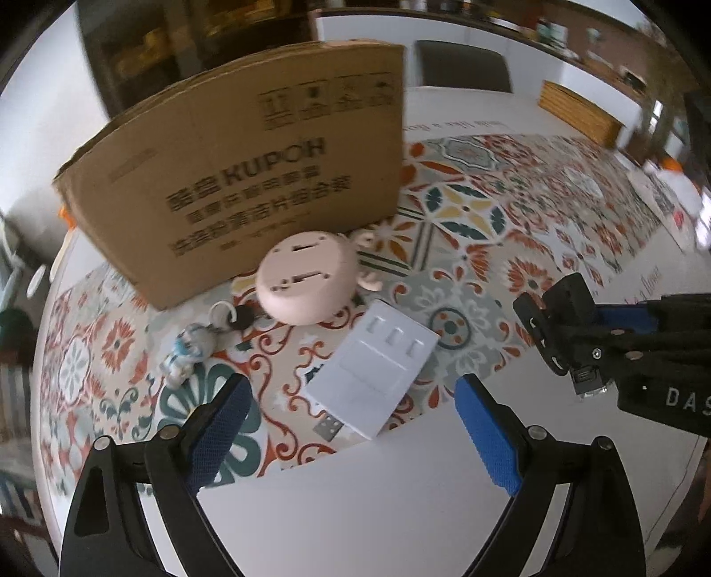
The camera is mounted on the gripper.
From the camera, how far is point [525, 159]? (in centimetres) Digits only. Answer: 30.8
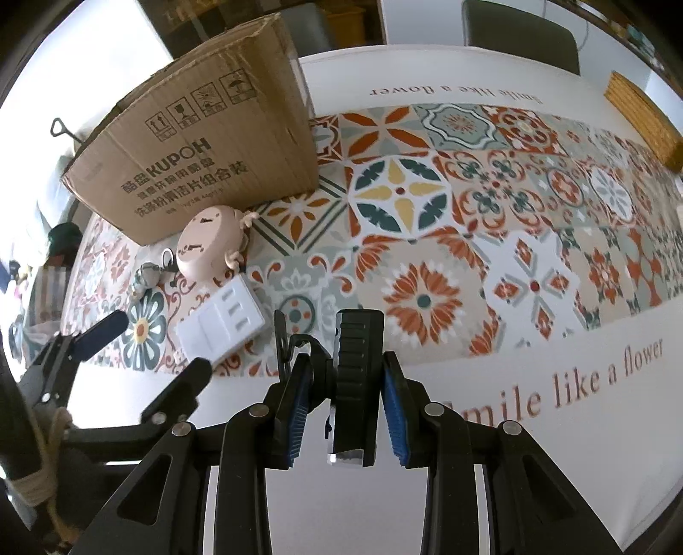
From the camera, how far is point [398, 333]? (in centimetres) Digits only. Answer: 17.2
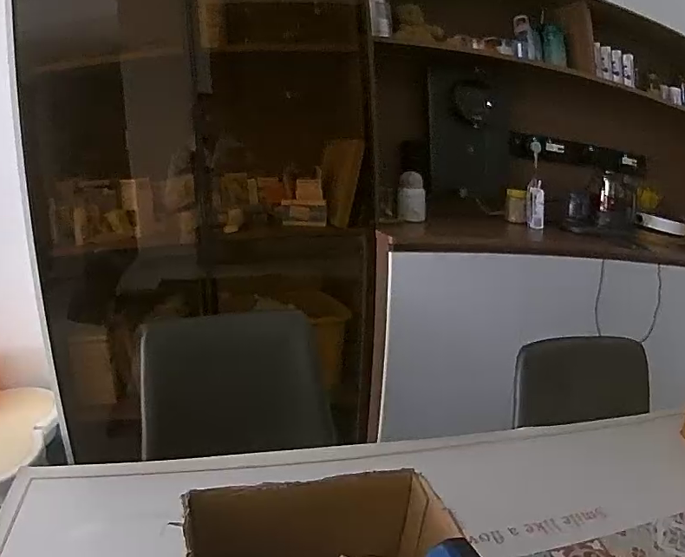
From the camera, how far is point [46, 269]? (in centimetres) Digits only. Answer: 116.7
